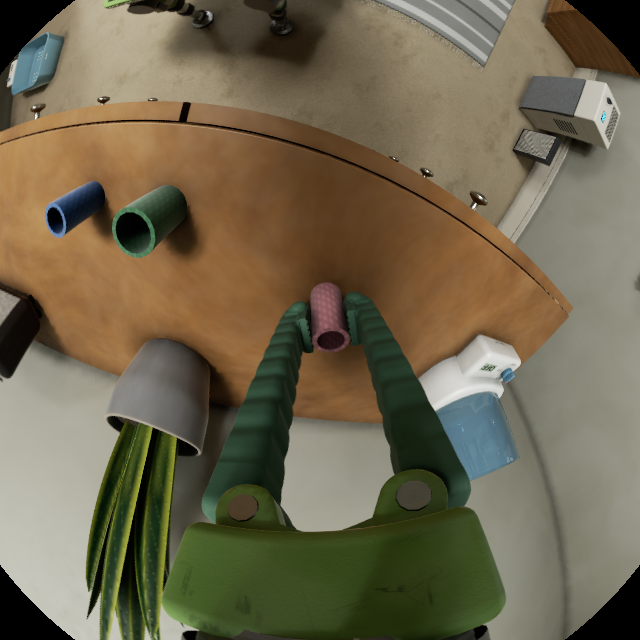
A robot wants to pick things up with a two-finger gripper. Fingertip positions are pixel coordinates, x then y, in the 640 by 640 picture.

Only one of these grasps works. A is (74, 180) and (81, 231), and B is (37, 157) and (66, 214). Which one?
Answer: A

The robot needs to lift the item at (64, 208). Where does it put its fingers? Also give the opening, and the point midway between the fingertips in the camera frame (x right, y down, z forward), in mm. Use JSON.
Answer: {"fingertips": [[67, 182], [85, 231]], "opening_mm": 58, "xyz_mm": [-236, -109, 130]}

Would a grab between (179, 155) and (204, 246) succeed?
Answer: No

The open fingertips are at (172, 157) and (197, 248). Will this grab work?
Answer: No

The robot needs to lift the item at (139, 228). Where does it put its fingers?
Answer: [[133, 188], [171, 247]]

